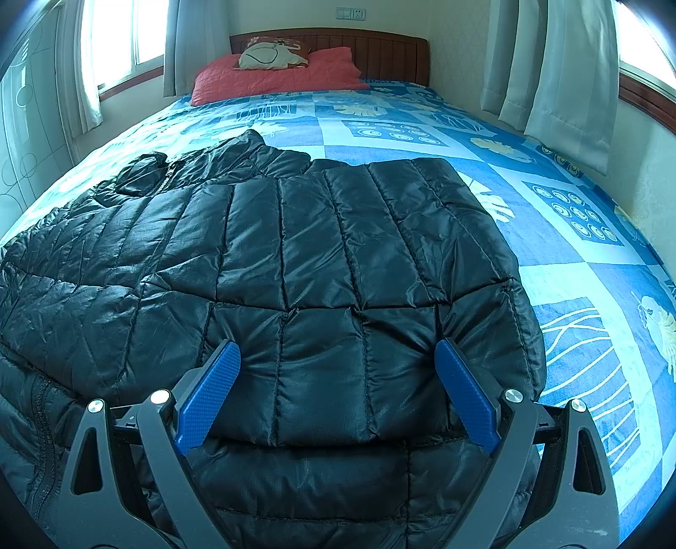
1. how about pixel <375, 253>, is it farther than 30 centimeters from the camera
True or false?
False
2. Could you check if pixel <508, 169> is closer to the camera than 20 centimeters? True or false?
False
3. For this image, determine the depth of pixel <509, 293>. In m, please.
~0.111 meters
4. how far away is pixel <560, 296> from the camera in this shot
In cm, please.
~14.5 centimeters
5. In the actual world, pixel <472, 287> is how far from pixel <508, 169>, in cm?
~33.8 centimeters
